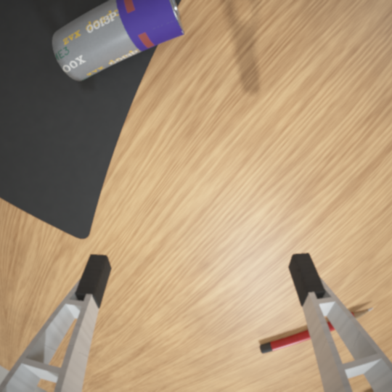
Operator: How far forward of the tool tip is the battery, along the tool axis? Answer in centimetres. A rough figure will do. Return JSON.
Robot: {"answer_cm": 4}
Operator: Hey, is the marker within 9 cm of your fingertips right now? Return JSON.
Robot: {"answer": false}
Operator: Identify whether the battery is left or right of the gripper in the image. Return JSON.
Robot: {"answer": "left"}
